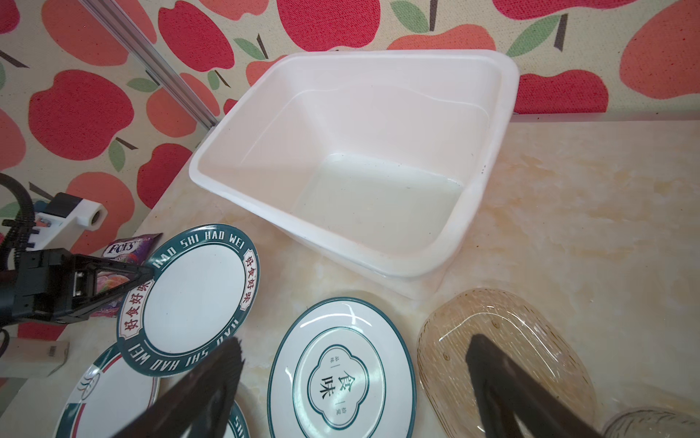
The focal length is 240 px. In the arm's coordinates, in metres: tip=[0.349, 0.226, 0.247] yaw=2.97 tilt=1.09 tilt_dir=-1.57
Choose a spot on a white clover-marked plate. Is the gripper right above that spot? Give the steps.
White clover-marked plate: pixel (341, 388)
Going straight down, the gripper lands at: (412, 373)
Offset right in the image ≈ -0.088 m
Offset up in the image ≈ -0.012 m
Image right, in the arm's axes = (cos(yaw), sin(yaw)) = (cos(2.97), sin(2.97)) = (-0.985, 0.171)
Image up, in the arm's axes = (-sin(yaw), cos(yaw)) = (-0.171, -0.985)
Move = offset right · image right + offset up · image up = -0.088 · (-0.985, 0.171) + (-0.012) · (-0.171, -0.985) = (0.089, -0.003) m
New position = tip + move = (0.349, 0.226) + (0.089, -0.003) = (0.438, 0.223) m
Length of the move = √(0.089² + (-0.003)²) = 0.089 m
Lined up (within 0.02 m)? 0.089 ≥ 0.02, so no
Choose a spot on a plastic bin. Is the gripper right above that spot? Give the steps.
Plastic bin: pixel (356, 146)
Going straight down, the gripper lands at: (412, 373)
Offset right in the image ≈ -0.056 m
Offset up in the image ≈ 0.334 m
Image right, in the arm's axes = (cos(yaw), sin(yaw)) = (cos(2.97), sin(2.97)) = (-0.985, 0.171)
Image up, in the arm's axes = (-sin(yaw), cos(yaw)) = (-0.171, -0.985)
Move = offset right · image right + offset up · image up = -0.056 · (-0.985, 0.171) + 0.334 · (-0.171, -0.985) = (-0.002, -0.339) m
New position = tip + move = (0.349, 0.226) + (-0.002, -0.339) = (0.347, -0.113) m
Length of the move = √((-0.002)² + (-0.339)²) = 0.339 m
Lined up (within 0.02 m)? 0.339 ≥ 0.02, so no
